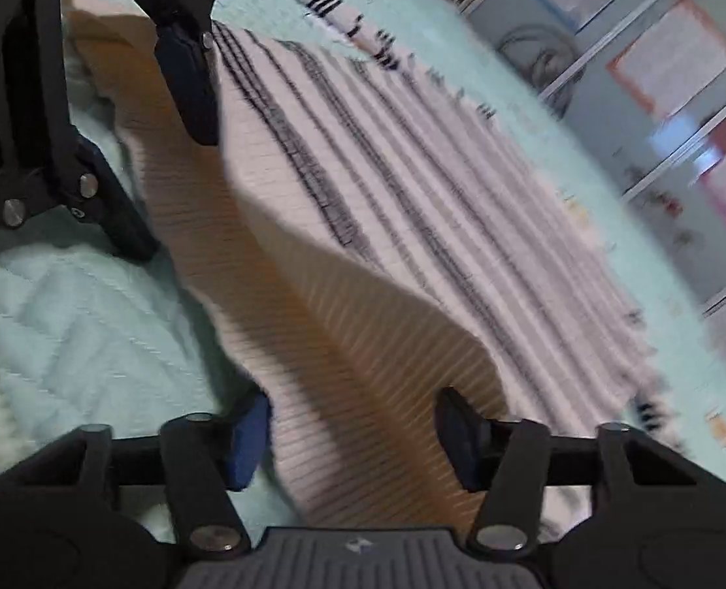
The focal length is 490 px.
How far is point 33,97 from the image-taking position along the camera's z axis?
9.6 centimetres

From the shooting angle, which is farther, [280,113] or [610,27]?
[610,27]

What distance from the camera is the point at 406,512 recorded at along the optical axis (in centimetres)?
15.2

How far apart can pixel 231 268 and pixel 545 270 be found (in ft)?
1.000

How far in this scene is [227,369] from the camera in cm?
15.2

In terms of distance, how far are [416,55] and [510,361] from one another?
0.550 metres

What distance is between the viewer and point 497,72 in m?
1.143

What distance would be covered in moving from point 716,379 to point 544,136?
2.226 feet

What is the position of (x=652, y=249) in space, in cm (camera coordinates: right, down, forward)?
(83.4, -12.5, 122.6)

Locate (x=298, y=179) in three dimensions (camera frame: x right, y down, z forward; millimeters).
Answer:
(-30, -54, 226)

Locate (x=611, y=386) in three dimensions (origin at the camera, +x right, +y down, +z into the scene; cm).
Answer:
(19.9, 7.5, 35.0)

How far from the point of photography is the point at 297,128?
0.255 metres

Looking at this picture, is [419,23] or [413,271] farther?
[419,23]

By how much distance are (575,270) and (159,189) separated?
42.2 cm

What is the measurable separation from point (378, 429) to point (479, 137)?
17.60 inches

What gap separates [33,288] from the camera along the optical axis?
122mm

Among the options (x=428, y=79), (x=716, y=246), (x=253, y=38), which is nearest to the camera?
(x=253, y=38)

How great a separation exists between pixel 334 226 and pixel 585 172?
1071mm

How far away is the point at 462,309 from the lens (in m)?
0.259

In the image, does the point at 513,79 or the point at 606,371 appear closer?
the point at 606,371

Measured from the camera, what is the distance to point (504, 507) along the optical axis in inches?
2.54

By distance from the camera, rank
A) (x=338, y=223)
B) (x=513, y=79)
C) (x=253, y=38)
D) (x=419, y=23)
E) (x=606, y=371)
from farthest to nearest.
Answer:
(x=513, y=79) > (x=419, y=23) > (x=606, y=371) > (x=253, y=38) > (x=338, y=223)

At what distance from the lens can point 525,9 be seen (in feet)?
7.205
